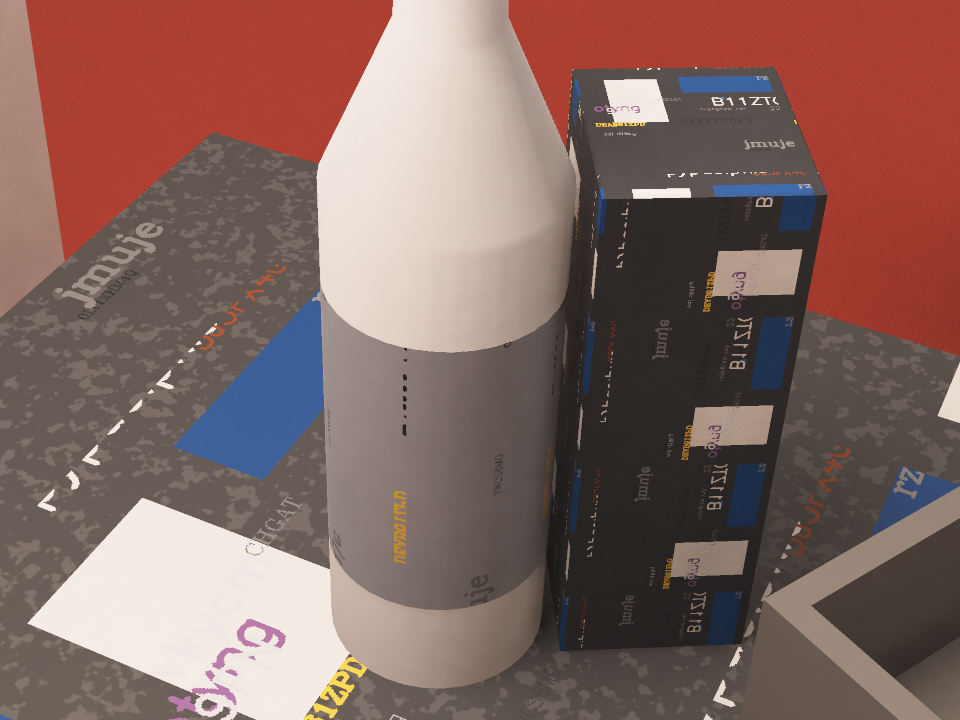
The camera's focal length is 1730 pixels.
Input: For this photo, is pixel (6,55) or pixel (776,45) closer to the camera?
Output: Pixel (6,55)
Input: Nearer to camera: pixel (953,455), or the box at (676,348)?
Output: The box at (676,348)
Input: the depth at pixel (382,120)?
Output: 47 cm
Input: i need the depth for pixel (495,588)
Output: 57 cm
Input: What is the distance between the camera and pixel (387,504)?
Output: 54 cm
